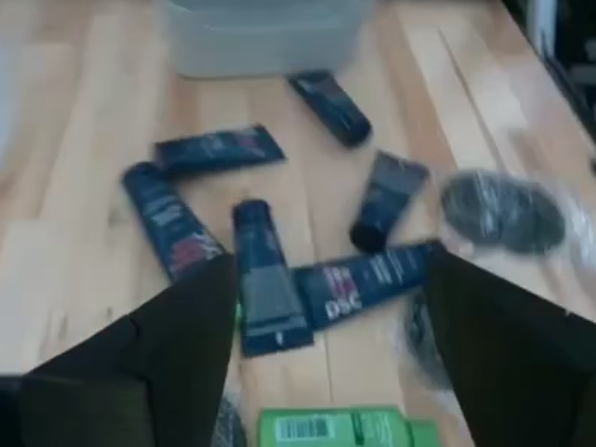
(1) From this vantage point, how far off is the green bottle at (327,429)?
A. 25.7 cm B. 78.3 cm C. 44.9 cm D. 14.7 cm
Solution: A.
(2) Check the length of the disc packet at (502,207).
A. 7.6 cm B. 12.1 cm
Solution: B.
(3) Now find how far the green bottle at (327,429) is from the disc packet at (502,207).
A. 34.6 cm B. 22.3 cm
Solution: B.
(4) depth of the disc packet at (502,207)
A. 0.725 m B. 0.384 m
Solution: B.
